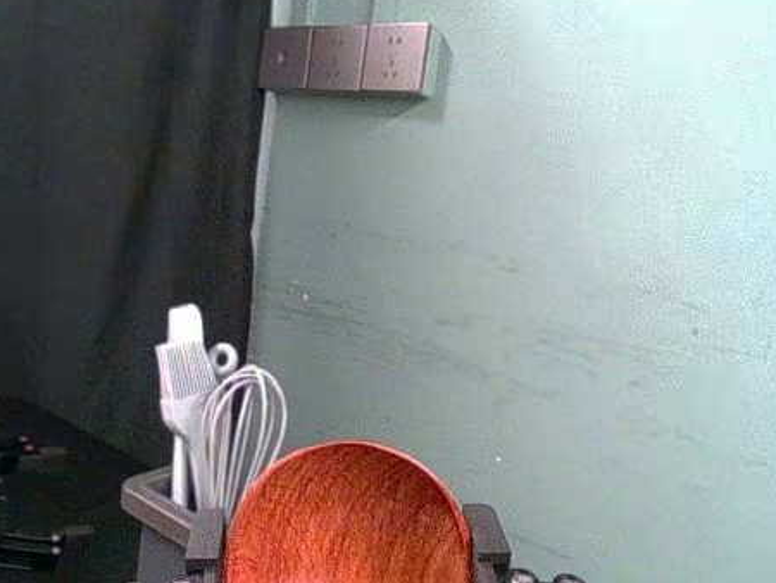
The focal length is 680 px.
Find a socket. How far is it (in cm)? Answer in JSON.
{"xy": [338, 43], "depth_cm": 89.7}
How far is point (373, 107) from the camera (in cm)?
91.7
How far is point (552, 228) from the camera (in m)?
0.79
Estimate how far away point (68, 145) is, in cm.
87.0
